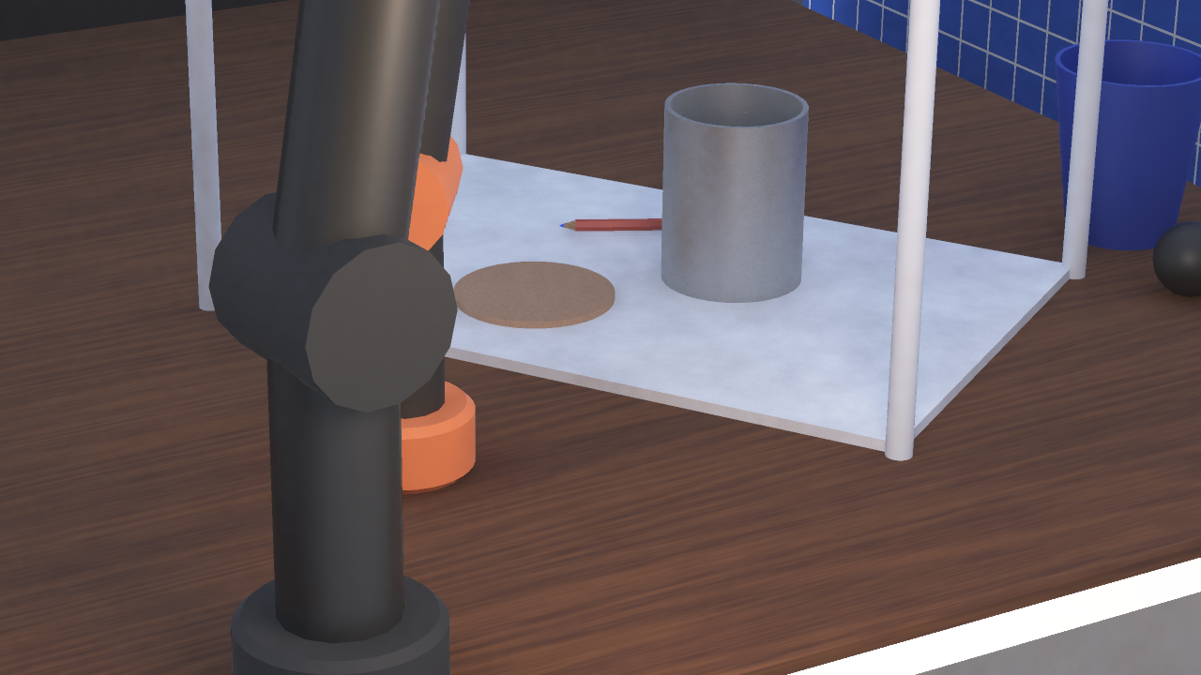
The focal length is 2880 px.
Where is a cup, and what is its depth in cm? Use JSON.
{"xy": [1135, 138], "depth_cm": 166.3}
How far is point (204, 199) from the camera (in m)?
1.571
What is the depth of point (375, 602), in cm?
117.9
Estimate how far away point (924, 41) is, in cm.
134.5
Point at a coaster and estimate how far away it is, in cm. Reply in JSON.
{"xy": [534, 294], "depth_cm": 159.7}
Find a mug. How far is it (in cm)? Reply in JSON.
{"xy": [734, 192], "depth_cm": 157.5}
